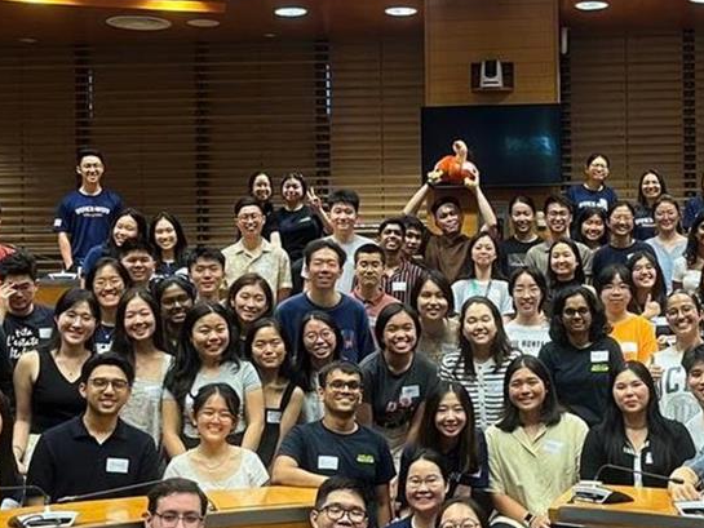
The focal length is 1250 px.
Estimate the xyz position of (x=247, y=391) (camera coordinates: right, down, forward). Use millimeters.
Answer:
(-402, 499, 4901)

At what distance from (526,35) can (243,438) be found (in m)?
5.15

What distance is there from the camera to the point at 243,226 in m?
7.29

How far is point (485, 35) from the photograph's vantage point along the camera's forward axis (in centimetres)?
926

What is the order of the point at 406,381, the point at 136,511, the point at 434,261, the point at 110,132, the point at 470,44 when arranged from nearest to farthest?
the point at 136,511 → the point at 406,381 → the point at 434,261 → the point at 470,44 → the point at 110,132

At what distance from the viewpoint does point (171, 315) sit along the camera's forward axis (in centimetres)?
535

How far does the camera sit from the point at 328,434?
15.1ft

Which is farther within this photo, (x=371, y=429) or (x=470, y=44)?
(x=470, y=44)

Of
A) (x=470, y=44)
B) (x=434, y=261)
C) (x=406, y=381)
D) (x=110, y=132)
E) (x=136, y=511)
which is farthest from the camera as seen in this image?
(x=110, y=132)

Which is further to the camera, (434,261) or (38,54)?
(38,54)

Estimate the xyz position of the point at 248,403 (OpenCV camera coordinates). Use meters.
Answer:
(-0.40, 0.54, 4.88)

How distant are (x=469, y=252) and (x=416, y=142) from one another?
404cm

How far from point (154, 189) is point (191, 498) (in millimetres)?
7971

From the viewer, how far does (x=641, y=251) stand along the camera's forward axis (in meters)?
6.83

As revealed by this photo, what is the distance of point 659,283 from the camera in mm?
6197

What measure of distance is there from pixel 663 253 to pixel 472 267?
1.34 meters

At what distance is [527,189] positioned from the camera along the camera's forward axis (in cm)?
947

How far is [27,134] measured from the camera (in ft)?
38.2

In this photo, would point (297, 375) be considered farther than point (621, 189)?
No

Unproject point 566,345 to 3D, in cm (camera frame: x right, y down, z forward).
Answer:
(88, 33, 507)

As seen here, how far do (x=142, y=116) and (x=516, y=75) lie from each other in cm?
381

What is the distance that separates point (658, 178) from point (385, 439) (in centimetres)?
413

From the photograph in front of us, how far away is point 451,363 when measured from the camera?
522 centimetres
